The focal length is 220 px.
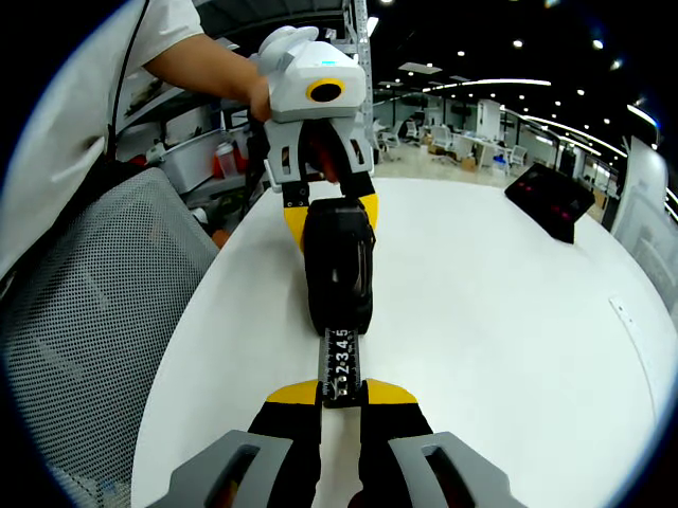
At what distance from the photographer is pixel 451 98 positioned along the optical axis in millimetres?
3842

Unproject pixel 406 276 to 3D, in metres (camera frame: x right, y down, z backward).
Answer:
(0.064, 0.008, -0.216)

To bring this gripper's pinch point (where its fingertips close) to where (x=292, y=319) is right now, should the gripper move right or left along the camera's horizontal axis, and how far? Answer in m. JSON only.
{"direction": "left", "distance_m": 0.045}

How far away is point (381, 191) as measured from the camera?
1.362ft

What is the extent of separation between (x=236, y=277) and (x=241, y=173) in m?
1.012

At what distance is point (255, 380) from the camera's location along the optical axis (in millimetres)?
135

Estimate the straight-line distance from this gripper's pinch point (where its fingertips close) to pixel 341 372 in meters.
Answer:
0.006

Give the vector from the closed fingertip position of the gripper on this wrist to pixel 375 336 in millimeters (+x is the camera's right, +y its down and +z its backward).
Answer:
(21, -10, -39)

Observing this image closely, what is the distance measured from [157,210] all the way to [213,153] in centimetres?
97.0

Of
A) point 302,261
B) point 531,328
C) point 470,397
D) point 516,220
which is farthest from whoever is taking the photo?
point 516,220

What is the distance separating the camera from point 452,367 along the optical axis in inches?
5.37

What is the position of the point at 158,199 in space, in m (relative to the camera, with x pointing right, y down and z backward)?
(-0.229, -0.086, -0.200)

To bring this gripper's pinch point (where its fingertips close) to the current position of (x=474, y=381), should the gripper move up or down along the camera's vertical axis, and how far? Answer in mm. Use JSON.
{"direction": "down", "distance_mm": 19}

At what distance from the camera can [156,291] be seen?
183 mm

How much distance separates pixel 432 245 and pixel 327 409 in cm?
22.1

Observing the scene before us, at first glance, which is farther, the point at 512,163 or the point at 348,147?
the point at 512,163

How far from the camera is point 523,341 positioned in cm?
14.2

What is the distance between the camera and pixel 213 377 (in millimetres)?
133

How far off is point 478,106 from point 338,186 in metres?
5.898

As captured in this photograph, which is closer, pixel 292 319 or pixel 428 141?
pixel 292 319

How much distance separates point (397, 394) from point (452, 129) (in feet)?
17.848

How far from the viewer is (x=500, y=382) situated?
0.119 m

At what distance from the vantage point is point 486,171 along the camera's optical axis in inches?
131.17

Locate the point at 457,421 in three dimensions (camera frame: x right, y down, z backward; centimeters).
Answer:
(7.3, 9.8, -10.4)

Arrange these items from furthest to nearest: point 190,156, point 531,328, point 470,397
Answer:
1. point 190,156
2. point 531,328
3. point 470,397

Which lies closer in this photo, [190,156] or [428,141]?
[190,156]

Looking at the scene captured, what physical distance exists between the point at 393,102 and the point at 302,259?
5748 millimetres
